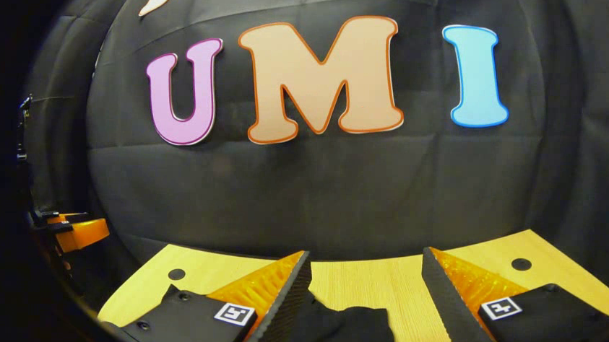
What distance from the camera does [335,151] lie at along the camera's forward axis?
1.721 feet

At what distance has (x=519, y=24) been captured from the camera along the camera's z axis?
33.3 centimetres

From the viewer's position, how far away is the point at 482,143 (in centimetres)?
45.2

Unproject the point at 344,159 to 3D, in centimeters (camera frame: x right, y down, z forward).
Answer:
(9.0, -2.9, 52.6)

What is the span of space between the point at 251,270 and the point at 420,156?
1.741 feet

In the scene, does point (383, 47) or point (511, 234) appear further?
point (511, 234)

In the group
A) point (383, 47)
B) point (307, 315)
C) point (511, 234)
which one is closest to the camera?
point (307, 315)

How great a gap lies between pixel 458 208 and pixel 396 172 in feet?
0.68

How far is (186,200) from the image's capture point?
2.092ft

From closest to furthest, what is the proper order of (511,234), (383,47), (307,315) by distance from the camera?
(307,315), (383,47), (511,234)

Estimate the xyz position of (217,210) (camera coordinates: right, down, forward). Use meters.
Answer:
(-0.249, 0.121, 0.628)

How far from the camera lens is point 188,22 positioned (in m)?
0.50

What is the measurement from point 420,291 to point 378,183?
11.69 inches

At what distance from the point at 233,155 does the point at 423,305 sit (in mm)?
568

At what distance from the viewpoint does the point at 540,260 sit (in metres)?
0.33

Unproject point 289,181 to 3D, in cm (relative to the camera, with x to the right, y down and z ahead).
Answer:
(-3.6, 2.7, 56.5)

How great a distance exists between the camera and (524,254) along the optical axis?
1.240 feet

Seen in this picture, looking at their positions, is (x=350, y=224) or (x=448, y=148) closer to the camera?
(x=448, y=148)

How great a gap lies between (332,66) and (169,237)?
769 mm

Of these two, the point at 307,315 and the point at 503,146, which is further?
the point at 503,146

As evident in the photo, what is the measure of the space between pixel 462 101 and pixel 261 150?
1.602 feet

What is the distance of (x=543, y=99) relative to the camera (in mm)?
377

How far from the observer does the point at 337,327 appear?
0.33 meters
